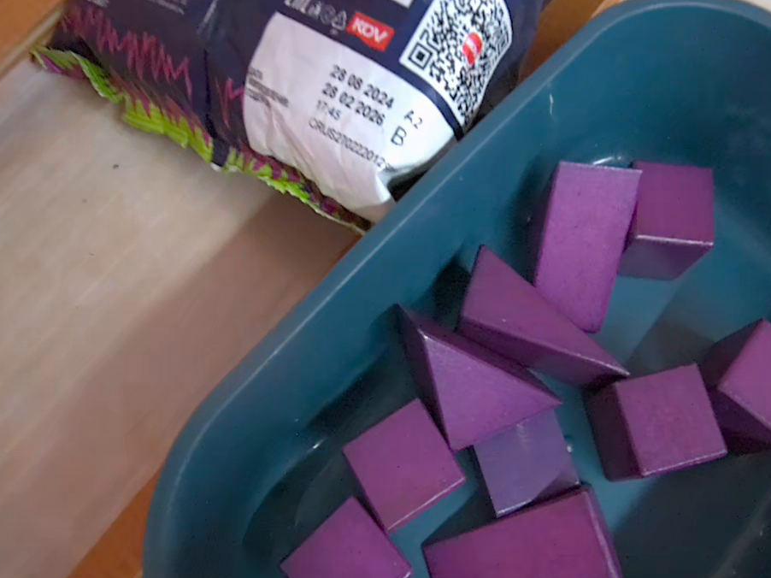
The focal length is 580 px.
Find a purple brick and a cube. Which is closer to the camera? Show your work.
Purple brick: pixel (591, 191), depth ≈ 19.4 cm
Cube: pixel (347, 569), depth ≈ 17.0 cm
Compare the depths: 17.0 < 19.4
Closer to the camera: cube
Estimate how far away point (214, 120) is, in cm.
19.1
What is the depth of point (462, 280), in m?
0.208
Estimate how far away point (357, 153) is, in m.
0.161
